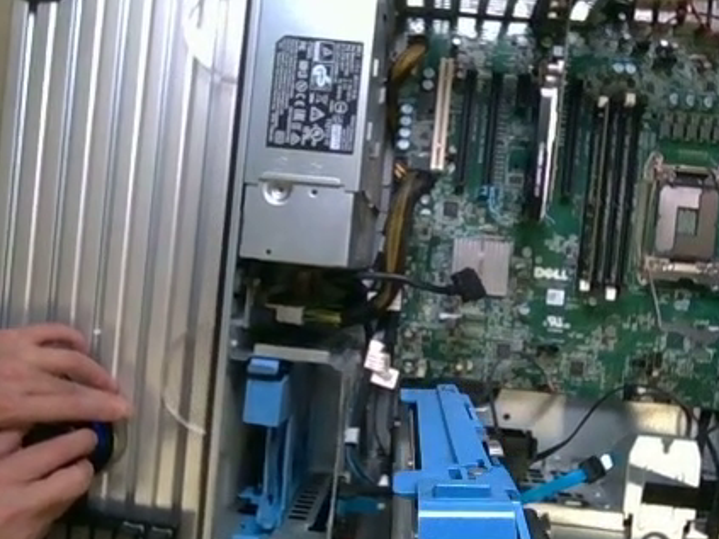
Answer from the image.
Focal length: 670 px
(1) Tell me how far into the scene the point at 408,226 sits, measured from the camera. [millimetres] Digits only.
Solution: 451
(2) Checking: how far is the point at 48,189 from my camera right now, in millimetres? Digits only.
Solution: 586
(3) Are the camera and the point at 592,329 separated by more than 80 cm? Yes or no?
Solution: no
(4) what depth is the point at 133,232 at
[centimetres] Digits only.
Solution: 57.9
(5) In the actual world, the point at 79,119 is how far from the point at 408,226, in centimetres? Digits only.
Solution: 31.8
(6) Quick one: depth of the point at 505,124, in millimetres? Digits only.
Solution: 520
